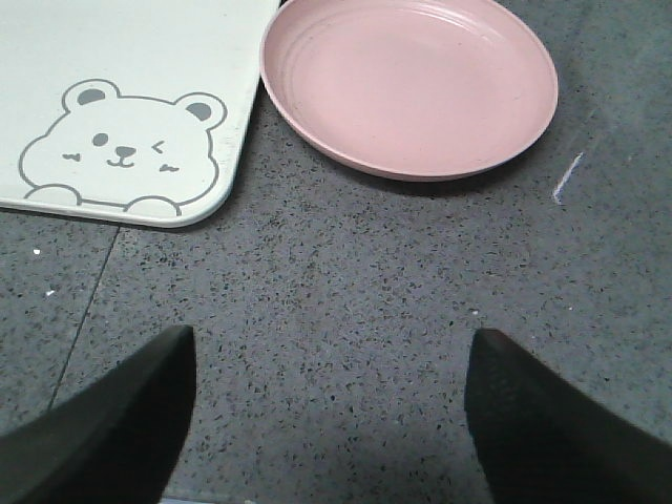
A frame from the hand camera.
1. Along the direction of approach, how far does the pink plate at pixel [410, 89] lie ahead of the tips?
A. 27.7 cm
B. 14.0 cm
A. 27.7 cm
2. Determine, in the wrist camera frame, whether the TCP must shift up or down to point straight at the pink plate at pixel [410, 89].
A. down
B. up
B. up
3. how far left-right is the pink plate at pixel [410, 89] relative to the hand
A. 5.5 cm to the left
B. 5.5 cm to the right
B. 5.5 cm to the right
